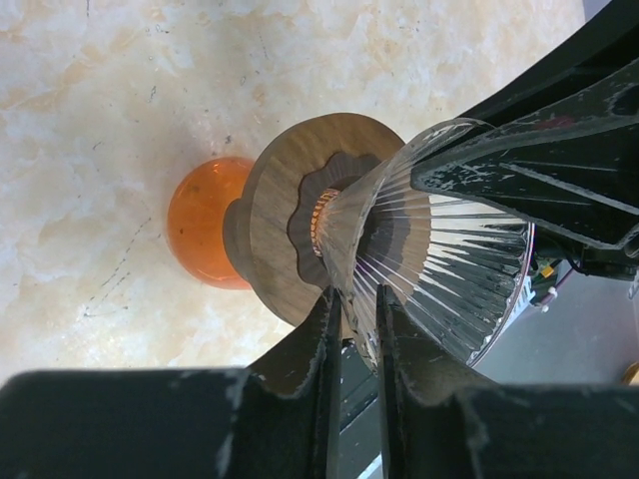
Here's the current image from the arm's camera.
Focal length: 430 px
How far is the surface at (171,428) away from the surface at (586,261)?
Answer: I'd say 50.8 cm.
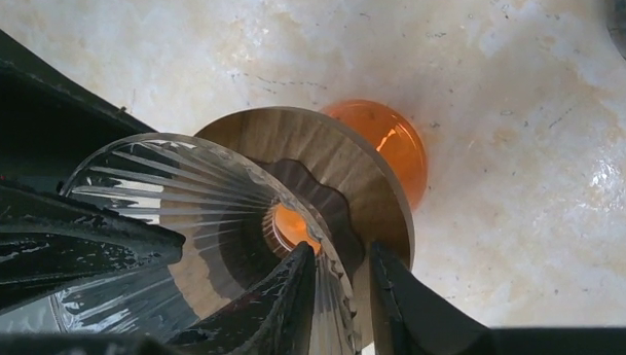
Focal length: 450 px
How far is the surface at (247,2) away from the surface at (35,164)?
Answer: I'd say 19.7 cm.
